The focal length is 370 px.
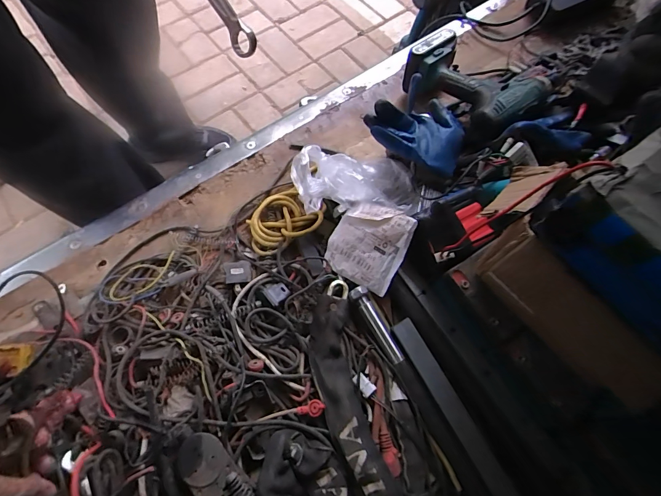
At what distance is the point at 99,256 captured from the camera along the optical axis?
51.5cm

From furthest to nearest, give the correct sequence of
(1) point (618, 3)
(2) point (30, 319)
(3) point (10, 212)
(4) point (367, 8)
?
1. (4) point (367, 8)
2. (3) point (10, 212)
3. (1) point (618, 3)
4. (2) point (30, 319)

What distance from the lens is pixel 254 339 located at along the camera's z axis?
0.461m

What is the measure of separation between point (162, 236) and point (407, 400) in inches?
15.71

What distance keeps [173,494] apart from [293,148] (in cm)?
48.1

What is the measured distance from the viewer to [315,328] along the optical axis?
0.458 m

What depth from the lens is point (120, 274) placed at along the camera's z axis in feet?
1.651

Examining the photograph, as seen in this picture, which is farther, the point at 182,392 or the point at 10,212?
the point at 10,212

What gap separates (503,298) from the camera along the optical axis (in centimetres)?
40.7

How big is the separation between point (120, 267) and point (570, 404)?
1.891 feet

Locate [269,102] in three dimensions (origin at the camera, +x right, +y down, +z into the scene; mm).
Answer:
(-170, -403, 1012)

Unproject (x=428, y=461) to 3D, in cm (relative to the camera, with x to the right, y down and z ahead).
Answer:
(10.9, 24.0, 40.9)

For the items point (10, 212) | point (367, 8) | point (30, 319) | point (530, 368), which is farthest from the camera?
point (367, 8)

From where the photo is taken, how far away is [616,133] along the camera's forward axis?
60.3cm

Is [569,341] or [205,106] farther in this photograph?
[205,106]

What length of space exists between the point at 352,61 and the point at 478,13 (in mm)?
395

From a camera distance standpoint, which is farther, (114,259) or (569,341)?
(114,259)

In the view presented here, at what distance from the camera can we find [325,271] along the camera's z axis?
1.636 feet

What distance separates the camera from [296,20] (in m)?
1.153

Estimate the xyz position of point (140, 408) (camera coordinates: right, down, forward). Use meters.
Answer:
(-0.204, 0.173, 0.392)

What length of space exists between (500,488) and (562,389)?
0.419 feet

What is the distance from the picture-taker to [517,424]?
0.420 meters

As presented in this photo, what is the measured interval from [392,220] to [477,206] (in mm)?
110
